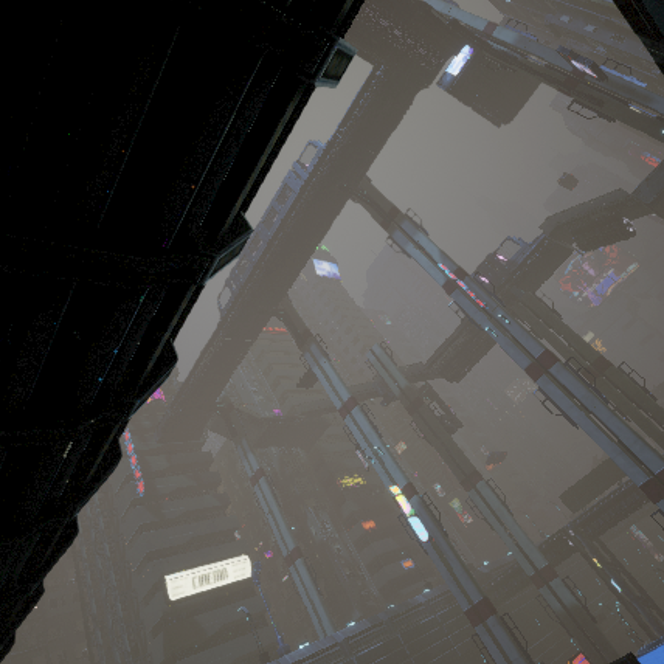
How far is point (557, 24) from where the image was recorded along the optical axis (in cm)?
5040

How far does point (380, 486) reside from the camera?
7863 centimetres

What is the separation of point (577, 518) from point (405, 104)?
42376 millimetres

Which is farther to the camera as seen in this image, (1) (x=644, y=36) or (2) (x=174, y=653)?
(2) (x=174, y=653)

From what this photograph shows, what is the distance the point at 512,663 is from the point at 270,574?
42511mm

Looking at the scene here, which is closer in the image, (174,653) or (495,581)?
(174,653)

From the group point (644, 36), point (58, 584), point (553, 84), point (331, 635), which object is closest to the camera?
point (644, 36)

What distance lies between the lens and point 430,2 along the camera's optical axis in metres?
43.5

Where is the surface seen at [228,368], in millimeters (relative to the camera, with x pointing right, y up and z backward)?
(-12228, -4074, -57031)

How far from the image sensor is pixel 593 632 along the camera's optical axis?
142ft

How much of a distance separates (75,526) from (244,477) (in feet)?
245

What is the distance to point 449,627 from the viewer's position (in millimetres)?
51736

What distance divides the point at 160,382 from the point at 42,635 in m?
80.8

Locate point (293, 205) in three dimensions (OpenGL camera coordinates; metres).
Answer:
(-3.73, 11.89, -45.33)

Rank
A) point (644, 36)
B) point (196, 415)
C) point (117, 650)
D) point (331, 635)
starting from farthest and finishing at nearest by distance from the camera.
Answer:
point (196, 415), point (117, 650), point (331, 635), point (644, 36)

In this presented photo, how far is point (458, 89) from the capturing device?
4350 cm

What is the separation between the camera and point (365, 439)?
45.9 m

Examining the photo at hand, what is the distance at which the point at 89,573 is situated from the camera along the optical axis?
55.6 metres

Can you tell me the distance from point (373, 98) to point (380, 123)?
262cm

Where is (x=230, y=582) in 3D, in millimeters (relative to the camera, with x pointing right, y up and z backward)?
(-11084, -26195, -53896)

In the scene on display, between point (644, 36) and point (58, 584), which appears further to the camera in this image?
point (58, 584)

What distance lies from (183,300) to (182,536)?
190 feet

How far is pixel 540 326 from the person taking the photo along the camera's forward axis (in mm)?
46524
